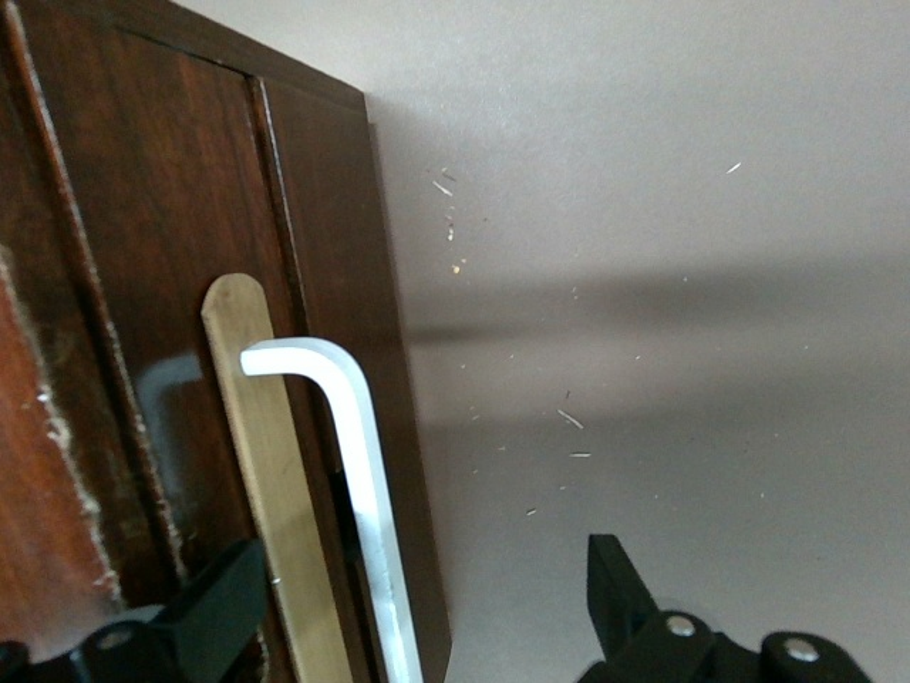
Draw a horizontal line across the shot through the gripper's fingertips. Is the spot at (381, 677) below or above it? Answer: below
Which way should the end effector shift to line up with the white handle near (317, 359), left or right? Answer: left
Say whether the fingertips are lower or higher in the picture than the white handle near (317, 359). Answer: lower
